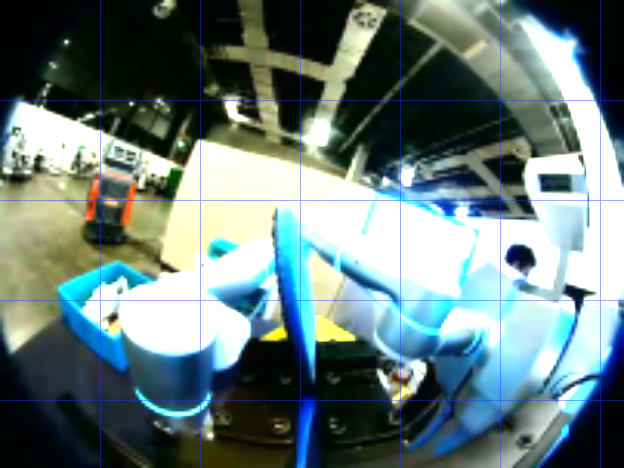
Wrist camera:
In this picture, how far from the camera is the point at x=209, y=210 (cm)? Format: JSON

{"result_cm": 229}

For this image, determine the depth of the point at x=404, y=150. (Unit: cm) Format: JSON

{"result_cm": 546}

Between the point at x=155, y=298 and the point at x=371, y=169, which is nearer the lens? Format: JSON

{"result": "point at x=155, y=298"}

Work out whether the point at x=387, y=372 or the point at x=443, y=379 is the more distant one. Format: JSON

{"result": "point at x=387, y=372"}

